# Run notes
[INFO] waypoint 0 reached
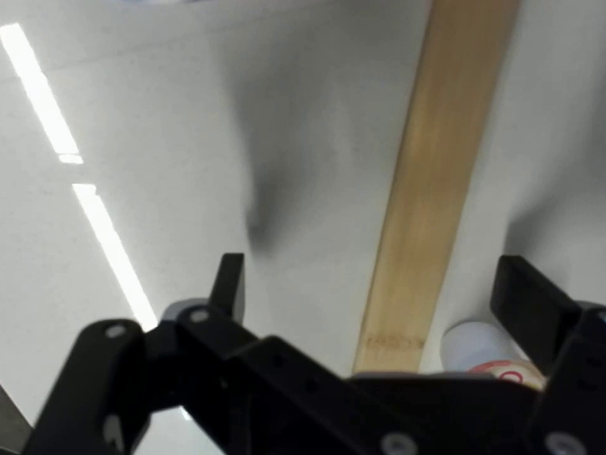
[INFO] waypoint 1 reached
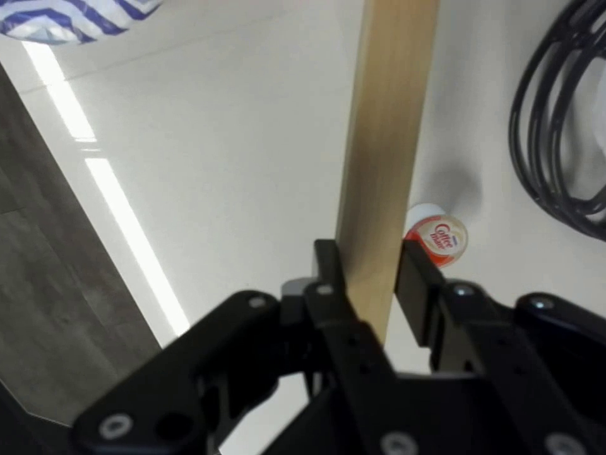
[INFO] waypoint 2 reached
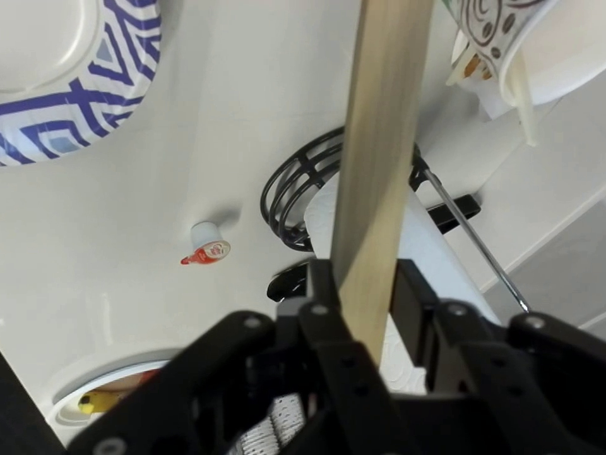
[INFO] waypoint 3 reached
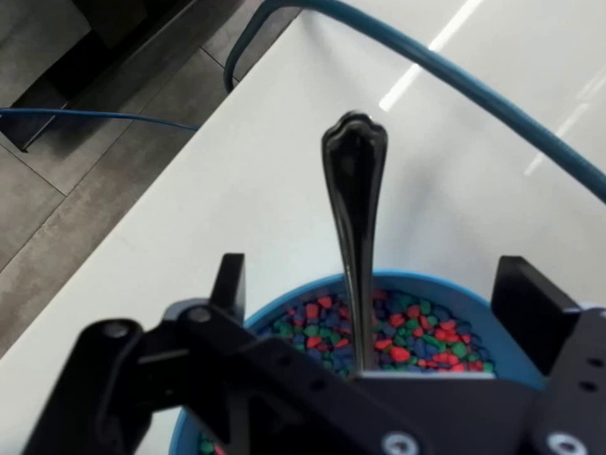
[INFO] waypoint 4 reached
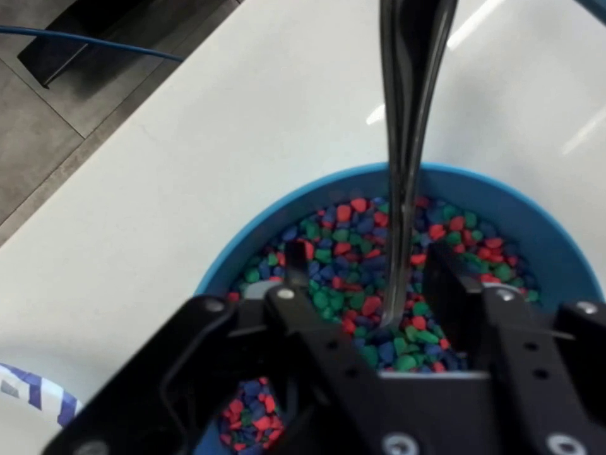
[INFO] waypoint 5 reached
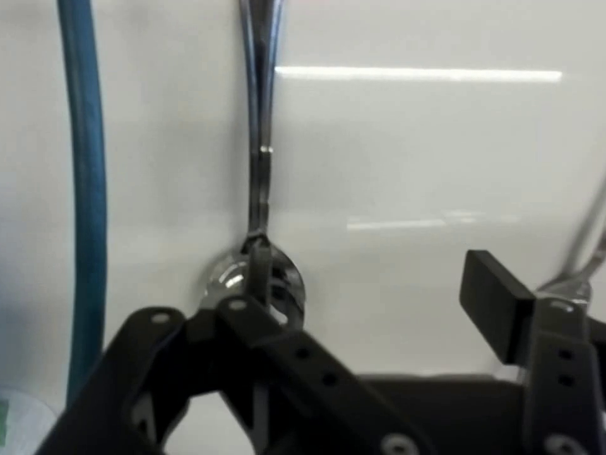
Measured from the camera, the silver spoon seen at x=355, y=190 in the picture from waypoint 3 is 7 in away.
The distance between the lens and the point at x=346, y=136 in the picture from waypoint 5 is 8 in.
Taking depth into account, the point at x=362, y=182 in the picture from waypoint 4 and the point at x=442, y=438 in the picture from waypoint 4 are 4 in apart.
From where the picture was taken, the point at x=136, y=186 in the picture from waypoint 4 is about 9 in away.
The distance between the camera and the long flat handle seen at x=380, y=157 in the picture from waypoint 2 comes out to 6 in.
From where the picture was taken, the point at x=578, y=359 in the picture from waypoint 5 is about 4 in away.
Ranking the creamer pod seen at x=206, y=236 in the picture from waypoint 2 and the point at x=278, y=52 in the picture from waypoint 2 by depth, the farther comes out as the creamer pod seen at x=206, y=236 in the picture from waypoint 2.
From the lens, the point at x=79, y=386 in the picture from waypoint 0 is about 3 in away.
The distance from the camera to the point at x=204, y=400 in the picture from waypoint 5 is 10 in.
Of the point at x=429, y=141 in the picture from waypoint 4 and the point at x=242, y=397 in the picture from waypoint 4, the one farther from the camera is the point at x=429, y=141 in the picture from waypoint 4.
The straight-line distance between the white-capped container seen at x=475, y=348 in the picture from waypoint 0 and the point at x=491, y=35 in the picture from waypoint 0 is 4 in.
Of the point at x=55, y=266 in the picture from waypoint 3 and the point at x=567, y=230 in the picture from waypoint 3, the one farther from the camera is the point at x=55, y=266 in the picture from waypoint 3.
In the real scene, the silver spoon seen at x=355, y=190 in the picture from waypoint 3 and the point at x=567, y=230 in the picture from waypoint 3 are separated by 7 in, point to point.
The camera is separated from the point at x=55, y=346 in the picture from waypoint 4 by 9 in.
